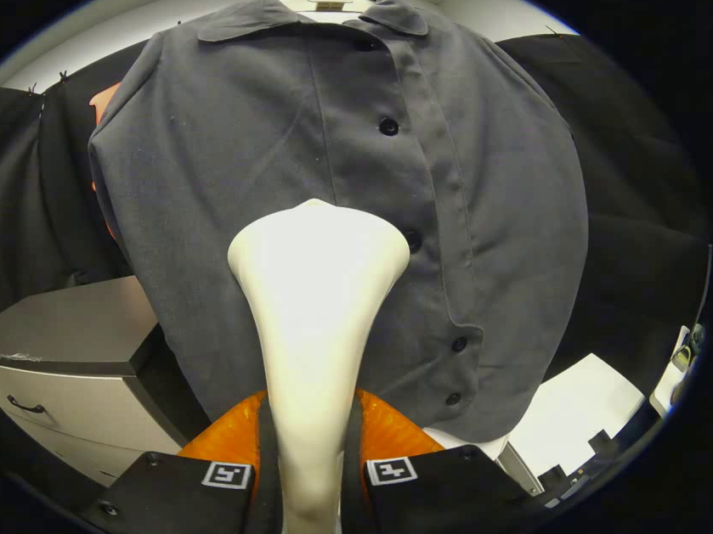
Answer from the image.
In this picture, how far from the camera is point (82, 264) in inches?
about 26.6 in
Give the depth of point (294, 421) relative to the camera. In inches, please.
about 3.8 in
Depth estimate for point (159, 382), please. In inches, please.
about 7.0 in
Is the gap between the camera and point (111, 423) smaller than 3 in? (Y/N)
N
